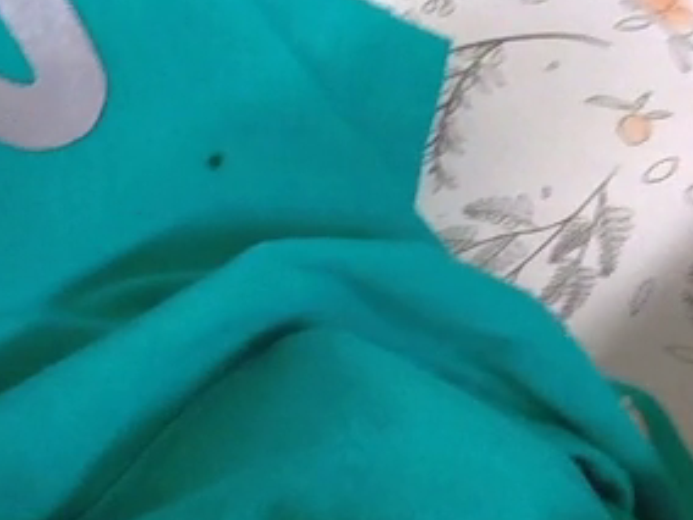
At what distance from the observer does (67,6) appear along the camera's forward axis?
0.18 metres

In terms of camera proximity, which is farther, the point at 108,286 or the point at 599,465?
the point at 108,286

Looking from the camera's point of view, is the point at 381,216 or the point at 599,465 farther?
the point at 381,216

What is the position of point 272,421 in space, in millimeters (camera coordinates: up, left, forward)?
(-22, 10, 130)

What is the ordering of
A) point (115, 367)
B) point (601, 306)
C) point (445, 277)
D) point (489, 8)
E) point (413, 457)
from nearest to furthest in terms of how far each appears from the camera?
point (413, 457) → point (115, 367) → point (445, 277) → point (601, 306) → point (489, 8)

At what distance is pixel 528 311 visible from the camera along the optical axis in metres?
0.17

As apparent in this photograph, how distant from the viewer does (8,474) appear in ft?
0.46

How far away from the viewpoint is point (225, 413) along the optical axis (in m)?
0.14

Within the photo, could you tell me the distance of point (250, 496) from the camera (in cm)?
11.8

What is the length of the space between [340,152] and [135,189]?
40mm

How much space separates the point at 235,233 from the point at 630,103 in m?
0.11

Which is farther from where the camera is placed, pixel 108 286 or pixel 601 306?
pixel 601 306

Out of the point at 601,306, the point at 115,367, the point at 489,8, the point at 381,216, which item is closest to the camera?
the point at 115,367

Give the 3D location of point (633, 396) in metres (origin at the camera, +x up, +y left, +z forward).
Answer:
(-0.030, -0.063, 0.203)

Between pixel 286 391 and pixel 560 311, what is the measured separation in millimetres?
97

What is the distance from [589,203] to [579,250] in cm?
1.3

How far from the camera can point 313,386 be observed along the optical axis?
131 mm

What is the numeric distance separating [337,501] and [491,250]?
11.5 cm

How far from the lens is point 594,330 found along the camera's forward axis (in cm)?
21.3

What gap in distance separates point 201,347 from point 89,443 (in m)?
0.02

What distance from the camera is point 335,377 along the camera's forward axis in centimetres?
13.0

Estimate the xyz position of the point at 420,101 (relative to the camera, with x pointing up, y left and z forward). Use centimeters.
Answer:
(3.4, -1.7, 20.9)

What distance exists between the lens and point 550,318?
0.17 metres
